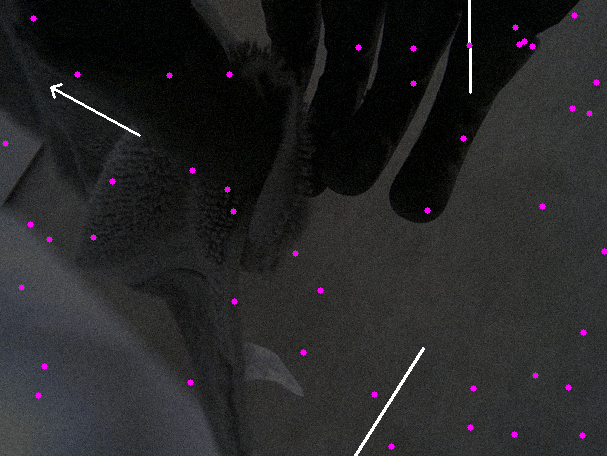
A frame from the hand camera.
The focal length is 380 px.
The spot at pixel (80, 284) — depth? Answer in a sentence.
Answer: The spot at pixel (80, 284) appears at a camera distance of 69.2 cm.
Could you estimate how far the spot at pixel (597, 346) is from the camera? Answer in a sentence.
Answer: The distance from the camera to the spot at pixel (597, 346) comes out to 44.7 cm.
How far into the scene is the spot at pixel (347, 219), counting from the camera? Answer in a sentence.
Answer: The image puts the spot at pixel (347, 219) at a depth of 57.6 cm.
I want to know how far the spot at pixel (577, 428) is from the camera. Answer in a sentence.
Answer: Along the camera's viewing axis, the spot at pixel (577, 428) is 43.8 cm out.
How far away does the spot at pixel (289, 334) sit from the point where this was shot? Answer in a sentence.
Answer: From the lens, the spot at pixel (289, 334) is about 56.9 cm away.
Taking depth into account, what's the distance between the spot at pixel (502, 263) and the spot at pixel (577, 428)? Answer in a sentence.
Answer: From the spot at pixel (502, 263) to the spot at pixel (577, 428) it is 20.6 cm.
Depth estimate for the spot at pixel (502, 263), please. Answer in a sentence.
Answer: From where the picture was taken, the spot at pixel (502, 263) is about 49.8 cm away.
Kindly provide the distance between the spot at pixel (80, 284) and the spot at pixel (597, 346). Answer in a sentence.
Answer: Taking depth into account, the spot at pixel (80, 284) and the spot at pixel (597, 346) are 80.9 cm apart.
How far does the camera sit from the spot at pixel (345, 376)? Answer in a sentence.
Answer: In this image, the depth of the spot at pixel (345, 376) is roughly 53.1 cm.
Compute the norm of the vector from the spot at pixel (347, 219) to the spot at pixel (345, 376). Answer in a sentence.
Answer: The direct distance between the spot at pixel (347, 219) and the spot at pixel (345, 376) works out to 22.8 cm.
